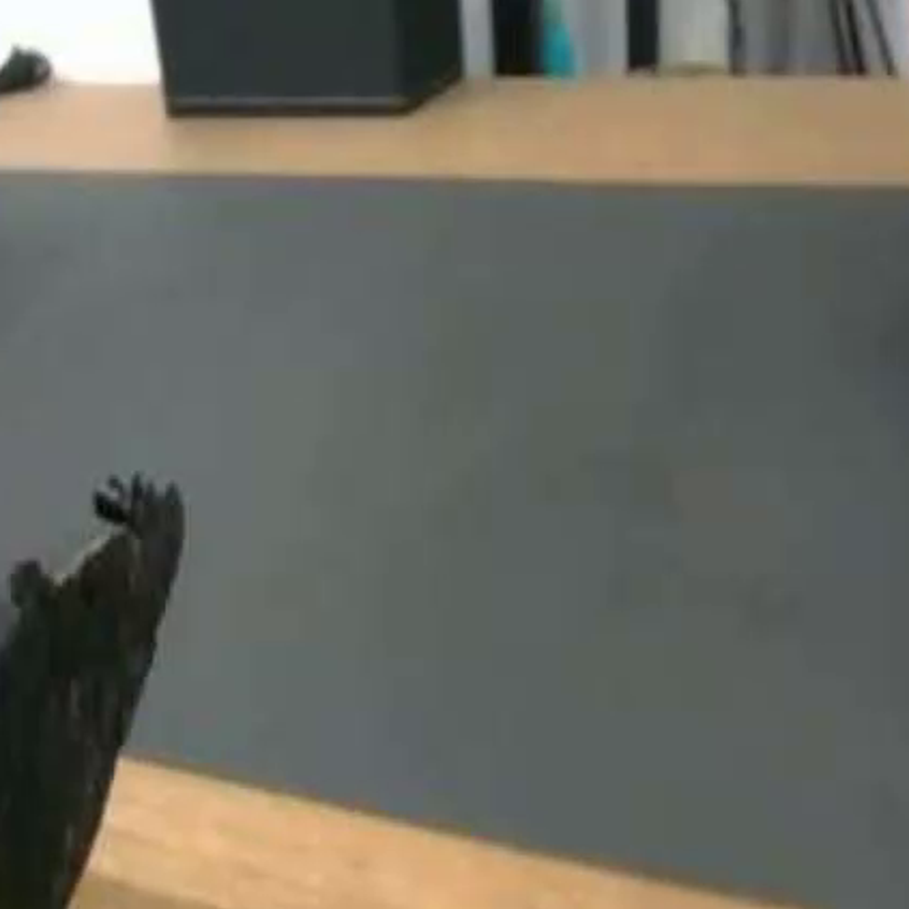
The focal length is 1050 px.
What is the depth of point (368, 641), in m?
0.285
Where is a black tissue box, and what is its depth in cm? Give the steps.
Position in the image: (280, 20)
Edge pixels: (155, 31), (459, 6)
Size in the image = sqrt((459 - 155)^2 + (31 - 6)^2) = 305 px
Real size ≈ 22.9 cm
Distance = focal length * real size / size in the image = 1050 * 22.9 / 305 = 78.8 cm
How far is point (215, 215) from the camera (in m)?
0.589
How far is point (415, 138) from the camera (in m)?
0.701
